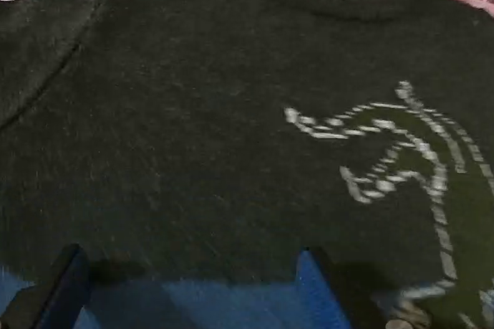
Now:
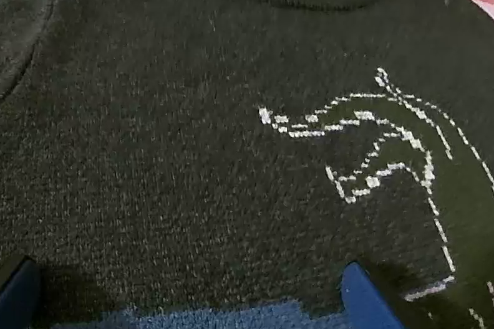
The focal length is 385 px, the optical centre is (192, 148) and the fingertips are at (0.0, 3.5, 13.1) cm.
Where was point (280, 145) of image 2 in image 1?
[303, 144]
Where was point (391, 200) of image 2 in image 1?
[400, 205]
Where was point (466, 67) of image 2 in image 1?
[487, 88]
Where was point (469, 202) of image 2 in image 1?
[473, 215]
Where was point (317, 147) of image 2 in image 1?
[337, 149]
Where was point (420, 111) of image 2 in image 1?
[437, 126]
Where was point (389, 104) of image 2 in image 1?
[408, 116]
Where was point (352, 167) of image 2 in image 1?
[367, 170]
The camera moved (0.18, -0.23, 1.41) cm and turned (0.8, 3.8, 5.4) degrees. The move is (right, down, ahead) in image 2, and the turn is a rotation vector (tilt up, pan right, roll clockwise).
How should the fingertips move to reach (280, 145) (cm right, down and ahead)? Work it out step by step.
Same point in image 1: (303, 144)
Lens distortion: small
Without the rotation = (303, 144) rotated by (-0.8, -3.8, -5.4) degrees = (275, 140)
Disparity in x = 275 - 280 = -5 px, too small to triangulate
Estimated depth ≈ 14.9 cm
Right of the camera = (x - centre x) × depth / focal length = (280 - 192) × 14.9 / 385 = 3.4 cm
Down from the camera = (y - centre y) × depth / focal length = (145 - 148) × 14.9 / 385 = -0.1 cm
From the fingertips = (right, down, depth) - fingertips = (3.4, -0.1, 14.9) - (0.0, 3.5, 13.1) = (3.4, -3.6, 1.8) cm
Between the fingers? no
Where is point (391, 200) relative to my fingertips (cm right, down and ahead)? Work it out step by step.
Same point in image 1: (400, 205)
Lens distortion: too large to triangulate
Estimated depth ≈ 13.6 cm
Right of the camera ≈ 7.8 cm
Down from the camera ≈ 2.1 cm
From the fingertips = (right, down, depth) - fingertips = (7.8, 2.1, 13.6) - (0.0, 3.5, 13.1) = (7.8, -1.4, 0.5) cm
Between the fingers? no
